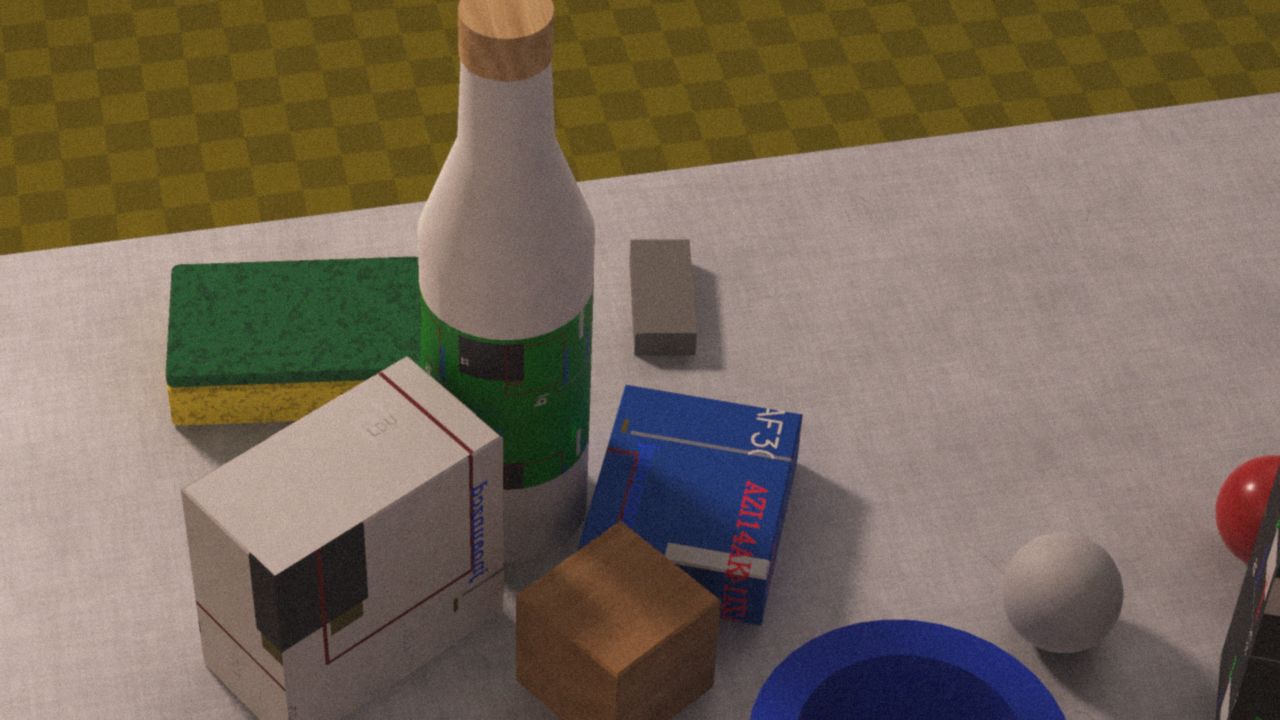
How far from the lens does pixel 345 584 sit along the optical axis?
33.81 inches

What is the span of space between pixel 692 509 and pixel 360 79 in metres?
1.578

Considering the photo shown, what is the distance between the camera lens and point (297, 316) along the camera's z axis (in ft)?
3.299

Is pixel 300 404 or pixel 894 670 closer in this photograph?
pixel 894 670

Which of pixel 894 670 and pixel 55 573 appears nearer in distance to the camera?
pixel 894 670

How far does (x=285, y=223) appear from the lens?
3.556 feet

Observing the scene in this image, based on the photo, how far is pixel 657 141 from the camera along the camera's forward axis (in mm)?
2413

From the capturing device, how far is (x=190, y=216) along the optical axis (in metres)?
2.319

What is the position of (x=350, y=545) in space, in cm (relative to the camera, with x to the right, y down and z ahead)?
(-9.4, 6.0, 84.8)

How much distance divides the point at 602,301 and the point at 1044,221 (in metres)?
0.194

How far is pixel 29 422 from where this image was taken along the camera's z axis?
3.278ft

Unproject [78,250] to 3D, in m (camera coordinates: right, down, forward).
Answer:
(-0.230, -0.045, 1.068)

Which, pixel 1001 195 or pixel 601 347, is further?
pixel 1001 195

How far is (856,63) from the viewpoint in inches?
98.63

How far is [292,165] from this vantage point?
237.2cm

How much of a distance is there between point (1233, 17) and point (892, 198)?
1.568m

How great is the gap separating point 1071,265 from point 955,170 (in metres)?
0.073
